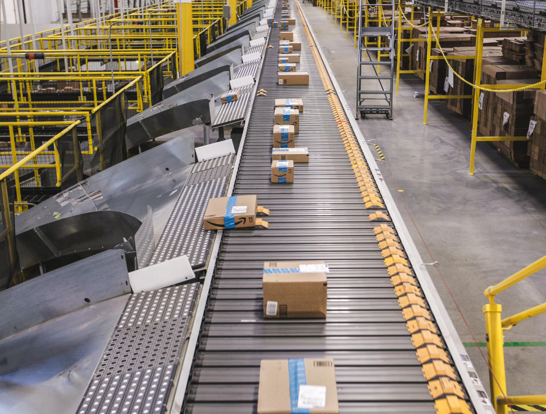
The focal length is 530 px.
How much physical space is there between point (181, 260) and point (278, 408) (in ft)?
4.60

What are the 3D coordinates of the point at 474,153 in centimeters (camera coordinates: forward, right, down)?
(906, 342, -91)

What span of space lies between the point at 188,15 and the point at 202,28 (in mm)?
7403

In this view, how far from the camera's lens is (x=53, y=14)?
76.6 ft

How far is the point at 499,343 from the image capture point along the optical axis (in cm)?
335

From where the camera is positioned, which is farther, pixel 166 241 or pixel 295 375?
pixel 166 241

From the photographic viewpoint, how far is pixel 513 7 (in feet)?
23.5

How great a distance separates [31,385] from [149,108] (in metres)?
7.10

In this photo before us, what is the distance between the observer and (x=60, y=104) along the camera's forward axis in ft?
35.6

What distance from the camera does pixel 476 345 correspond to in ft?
15.6

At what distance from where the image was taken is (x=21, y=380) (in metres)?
3.41

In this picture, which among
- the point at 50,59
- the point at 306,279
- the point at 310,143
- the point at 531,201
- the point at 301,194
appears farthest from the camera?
the point at 50,59

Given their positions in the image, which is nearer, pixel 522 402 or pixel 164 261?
pixel 522 402

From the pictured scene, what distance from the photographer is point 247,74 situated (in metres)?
9.62

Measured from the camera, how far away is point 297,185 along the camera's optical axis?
15.6 ft

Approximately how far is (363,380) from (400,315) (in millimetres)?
566

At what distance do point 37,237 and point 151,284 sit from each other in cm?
266

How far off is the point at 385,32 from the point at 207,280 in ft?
35.7

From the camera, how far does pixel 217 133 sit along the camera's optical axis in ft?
41.5

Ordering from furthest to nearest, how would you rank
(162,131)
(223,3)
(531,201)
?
(223,3), (162,131), (531,201)

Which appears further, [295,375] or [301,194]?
[301,194]

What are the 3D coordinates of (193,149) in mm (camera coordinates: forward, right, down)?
(6270, -930, -677)

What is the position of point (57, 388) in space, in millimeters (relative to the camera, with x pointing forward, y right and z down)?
(3205, -1293, 1089)
